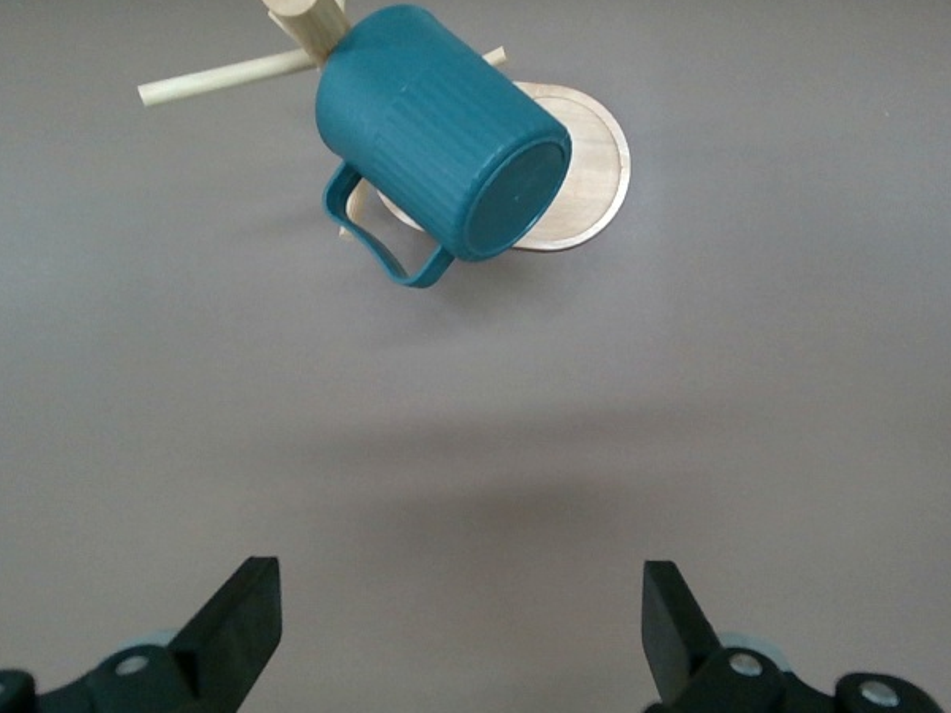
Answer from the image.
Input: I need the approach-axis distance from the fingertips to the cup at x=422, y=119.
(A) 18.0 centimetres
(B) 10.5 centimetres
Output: (B) 10.5 centimetres
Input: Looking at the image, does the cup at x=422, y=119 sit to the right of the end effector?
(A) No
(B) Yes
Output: (A) No
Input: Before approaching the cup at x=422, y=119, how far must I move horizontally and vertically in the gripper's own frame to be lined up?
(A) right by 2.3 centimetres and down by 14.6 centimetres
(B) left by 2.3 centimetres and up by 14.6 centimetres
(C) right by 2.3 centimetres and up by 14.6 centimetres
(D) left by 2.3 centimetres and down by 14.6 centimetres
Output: (B) left by 2.3 centimetres and up by 14.6 centimetres
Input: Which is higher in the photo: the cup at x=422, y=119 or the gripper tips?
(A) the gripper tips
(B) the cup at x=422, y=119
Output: (B) the cup at x=422, y=119
